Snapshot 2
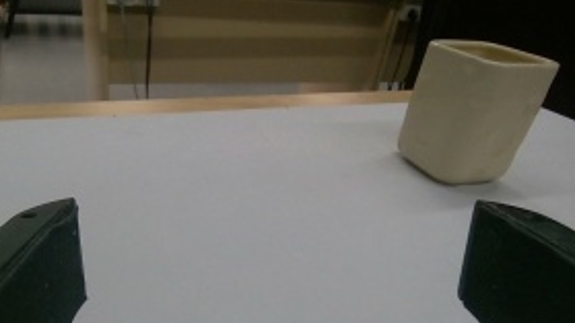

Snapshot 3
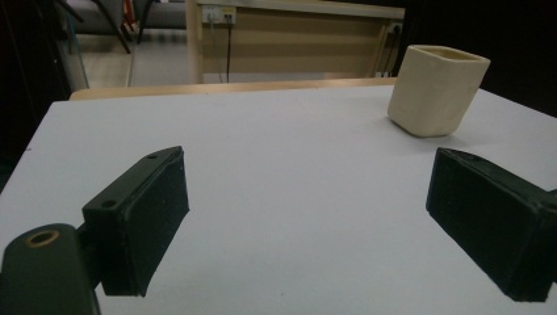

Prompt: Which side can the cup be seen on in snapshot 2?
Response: right

